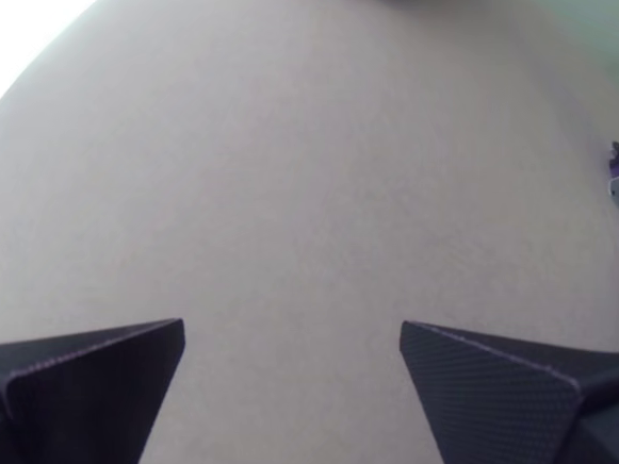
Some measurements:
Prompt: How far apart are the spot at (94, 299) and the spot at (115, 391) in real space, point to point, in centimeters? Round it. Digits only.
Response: 19

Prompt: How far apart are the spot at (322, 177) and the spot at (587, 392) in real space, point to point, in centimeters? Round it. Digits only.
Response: 26

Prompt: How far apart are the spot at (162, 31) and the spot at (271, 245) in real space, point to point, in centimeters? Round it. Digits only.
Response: 22

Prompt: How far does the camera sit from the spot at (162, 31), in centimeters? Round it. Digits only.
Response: 28

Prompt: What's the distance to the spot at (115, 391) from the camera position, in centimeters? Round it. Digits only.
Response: 7

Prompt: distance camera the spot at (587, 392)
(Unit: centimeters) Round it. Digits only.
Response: 4

